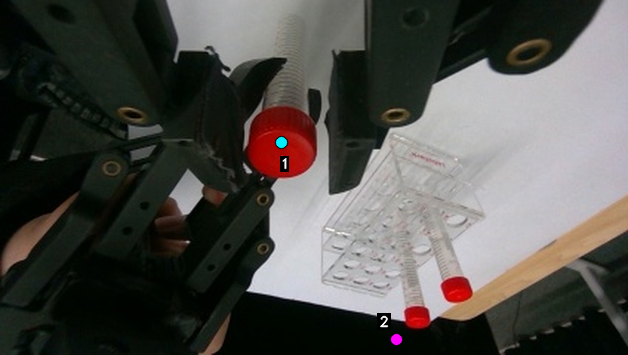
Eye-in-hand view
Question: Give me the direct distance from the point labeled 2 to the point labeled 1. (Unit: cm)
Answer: 122.6 centimeters

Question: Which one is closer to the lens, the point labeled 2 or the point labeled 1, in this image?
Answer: the point labeled 1

